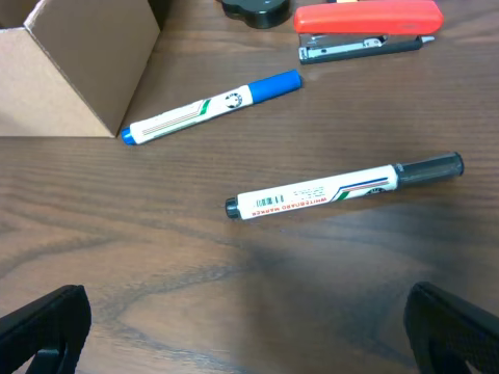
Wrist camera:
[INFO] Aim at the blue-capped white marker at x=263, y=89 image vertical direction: Up.
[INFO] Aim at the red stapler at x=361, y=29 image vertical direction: Up.
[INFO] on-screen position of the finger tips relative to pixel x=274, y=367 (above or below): Above.
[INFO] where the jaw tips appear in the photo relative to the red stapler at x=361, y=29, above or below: Below.
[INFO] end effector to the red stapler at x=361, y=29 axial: 195 mm.
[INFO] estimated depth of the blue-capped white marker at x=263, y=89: 248 mm.
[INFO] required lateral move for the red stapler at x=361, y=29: Right.
